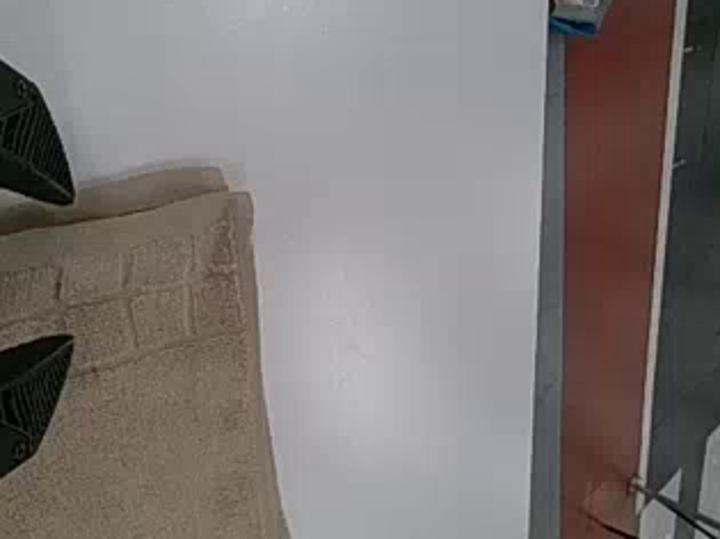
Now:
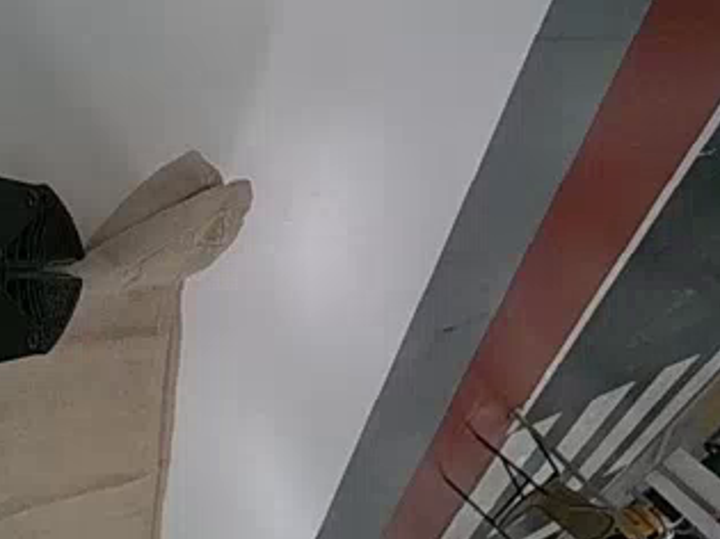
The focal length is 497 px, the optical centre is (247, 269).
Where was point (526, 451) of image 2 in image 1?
[668, 527]
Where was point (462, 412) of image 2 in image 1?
[578, 502]
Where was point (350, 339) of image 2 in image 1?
[479, 472]
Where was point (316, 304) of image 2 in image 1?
[430, 445]
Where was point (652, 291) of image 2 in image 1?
[702, 304]
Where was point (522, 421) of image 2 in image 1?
[645, 492]
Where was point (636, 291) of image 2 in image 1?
[686, 310]
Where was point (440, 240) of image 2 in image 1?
[533, 322]
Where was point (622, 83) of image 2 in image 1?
[573, 129]
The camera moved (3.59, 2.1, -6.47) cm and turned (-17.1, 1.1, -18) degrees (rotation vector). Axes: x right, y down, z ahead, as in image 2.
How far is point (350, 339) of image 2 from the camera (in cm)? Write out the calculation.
Match in image 1: (479, 472)
Lens distortion: small
Without the rotation = (479, 472) rotated by (17.1, -1.1, 18) degrees = (403, 368)
Disparity in x = 403 - 350 = 53 px
Pixels from centre = 403 - 247 = 156 px
Depth = (focal length · move right - pixels from centre · move ahead) / disparity = (497 · 3.59 - 156 · (-6.47)) / 53 = (1784.23 - (-1009.32)) / 53 = 2793.55 / 53 = 52.7 cm
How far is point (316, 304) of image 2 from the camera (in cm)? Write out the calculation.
Match in image 1: (430, 445)
Lens distortion: small
Without the rotation = (430, 445) rotated by (17.1, -1.1, 18) degrees = (371, 333)
Disparity in x = 371 - 316 = 55 px
Pixels from centre = 371 - 247 = 124 px
Depth = (focal length · move right - pixels from centre · move ahead) / disparity = (497 · 3.59 - 124 · (-6.47)) / 55 = (1784.23 - (-802.28)) / 55 = 2586.51 / 55 = 47.0 cm
